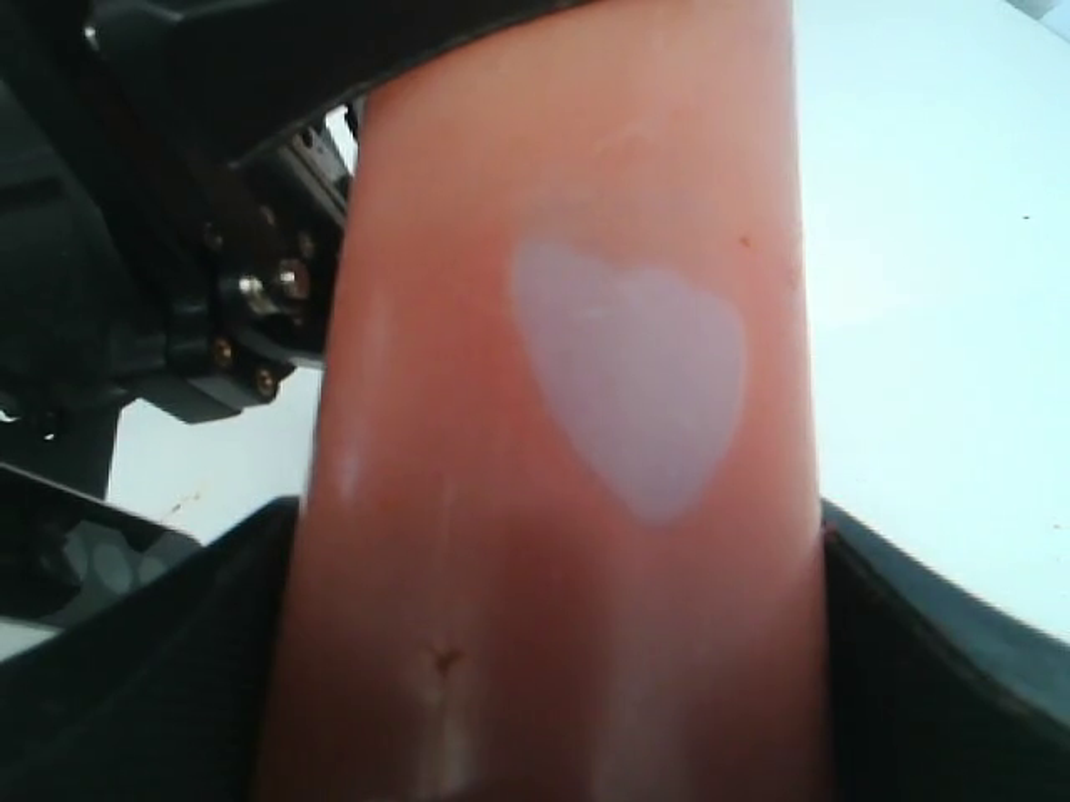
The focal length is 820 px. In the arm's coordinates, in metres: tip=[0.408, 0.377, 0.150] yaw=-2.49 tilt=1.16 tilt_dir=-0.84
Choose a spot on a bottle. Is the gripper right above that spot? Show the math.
Bottle: at (552, 502)
Going straight down, the gripper lands at: (544, 599)
Error right in the picture ≈ 0.007 m
Error up in the picture ≈ -0.013 m, after correcting for the viewing angle (in raw pixels, the point is above the landing spot)
Picture right, in the arm's axes = (cos(yaw), sin(yaw)) = (cos(-2.49), sin(-2.49)) = (-0.795, -0.606)
Picture up, in the arm's axes = (-sin(yaw), cos(yaw)) = (0.606, -0.795)
Move = error right × picture right + error up × picture up = 0.007 × (-0.795, -0.606) + (-0.013) × (0.606, -0.795) = (-0.013, 0.006) m
New position = tip + move = (0.408, 0.377) + (-0.013, 0.006) = (0.395, 0.383) m
Distance to move = √((-0.013)² + 0.006²) = 0.014 m
Lined up (within 0.02 m)? 0.014 < 0.02, so yes
